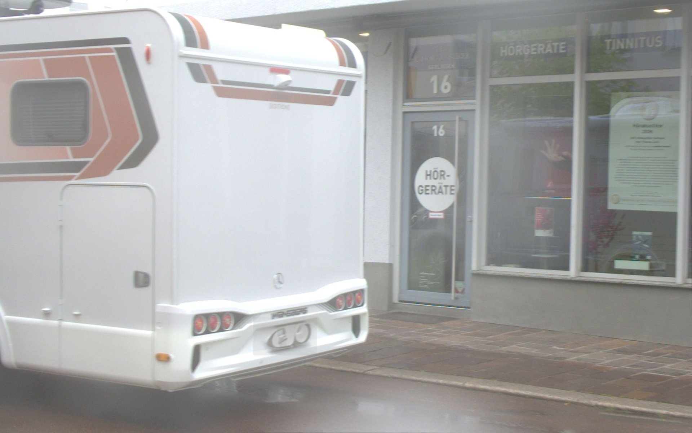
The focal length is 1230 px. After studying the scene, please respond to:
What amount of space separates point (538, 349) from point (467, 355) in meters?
0.95

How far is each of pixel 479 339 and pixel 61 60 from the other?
5788mm

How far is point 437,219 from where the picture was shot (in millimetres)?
14624

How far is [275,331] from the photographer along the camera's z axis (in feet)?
25.5

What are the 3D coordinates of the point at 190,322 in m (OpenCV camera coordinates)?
(-0.92, 0.66, 7.46)

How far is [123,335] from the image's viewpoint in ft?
25.2

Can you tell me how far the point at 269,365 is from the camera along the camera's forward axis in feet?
25.2

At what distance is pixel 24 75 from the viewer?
26.7 ft

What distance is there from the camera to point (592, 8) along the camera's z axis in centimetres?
1194

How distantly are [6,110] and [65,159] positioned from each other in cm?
63

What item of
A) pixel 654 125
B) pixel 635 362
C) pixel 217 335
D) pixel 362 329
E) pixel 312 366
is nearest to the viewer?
pixel 217 335

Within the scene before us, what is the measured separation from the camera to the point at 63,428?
25.5 ft

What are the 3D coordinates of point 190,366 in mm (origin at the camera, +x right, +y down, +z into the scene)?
(-928, 928, 7472)

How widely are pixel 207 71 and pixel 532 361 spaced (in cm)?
490

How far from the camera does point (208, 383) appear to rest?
7317 millimetres

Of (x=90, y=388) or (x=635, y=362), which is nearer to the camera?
(x=90, y=388)

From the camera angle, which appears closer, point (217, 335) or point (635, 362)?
point (217, 335)

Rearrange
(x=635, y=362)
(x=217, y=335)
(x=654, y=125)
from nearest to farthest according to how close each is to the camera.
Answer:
1. (x=217, y=335)
2. (x=635, y=362)
3. (x=654, y=125)

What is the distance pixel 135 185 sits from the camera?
7.63m

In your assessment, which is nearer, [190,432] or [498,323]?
[190,432]

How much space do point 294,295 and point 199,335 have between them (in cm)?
81

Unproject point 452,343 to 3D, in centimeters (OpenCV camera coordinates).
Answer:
(105, 126, 1192)

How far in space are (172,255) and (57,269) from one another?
963mm
